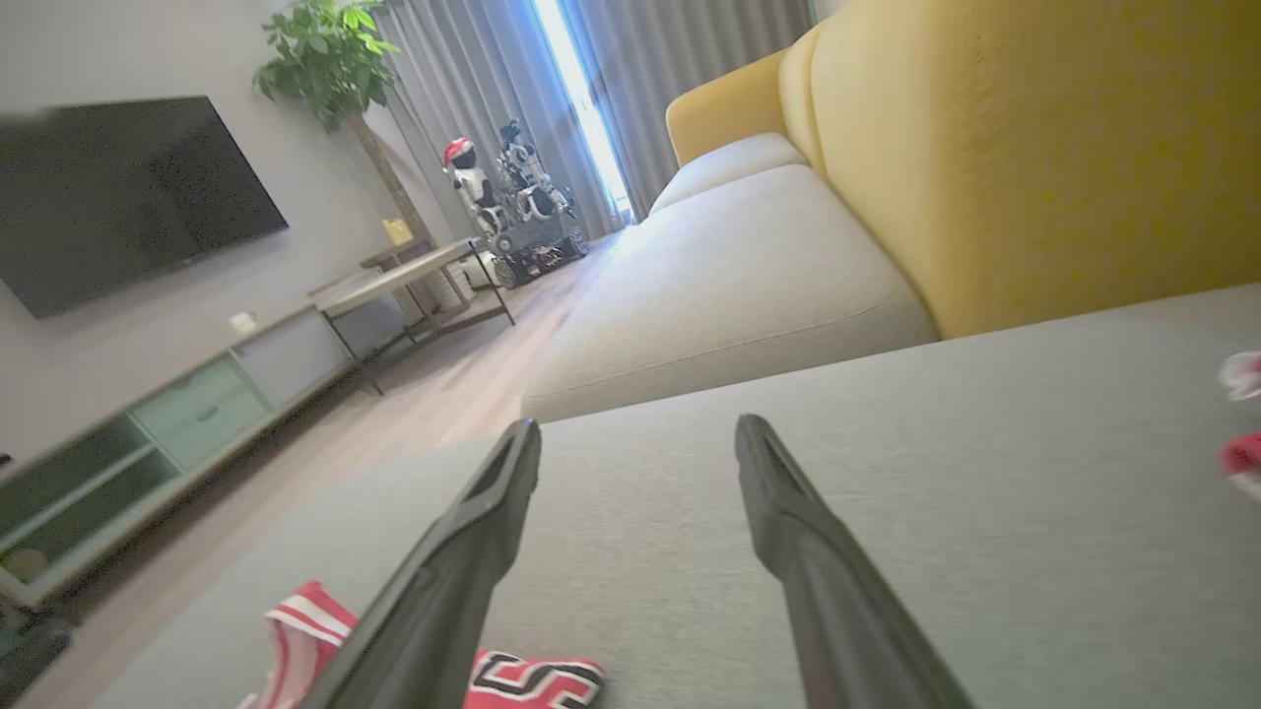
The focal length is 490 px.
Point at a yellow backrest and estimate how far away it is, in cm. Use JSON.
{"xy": [1035, 129], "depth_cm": 37.9}
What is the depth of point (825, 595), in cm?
6.9
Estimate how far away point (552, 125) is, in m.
3.520
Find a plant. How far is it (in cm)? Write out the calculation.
Location: (330, 72)
Edge pixels: (262, 66), (386, 66)
Apparent size = 386 − 262 = 124 px
Physical size ≈ 67.2 cm
Depth = focal length × physical size ÷ apparent size = 490 × 67.2 ÷ 124 = 265.5 cm
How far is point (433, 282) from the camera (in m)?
3.236
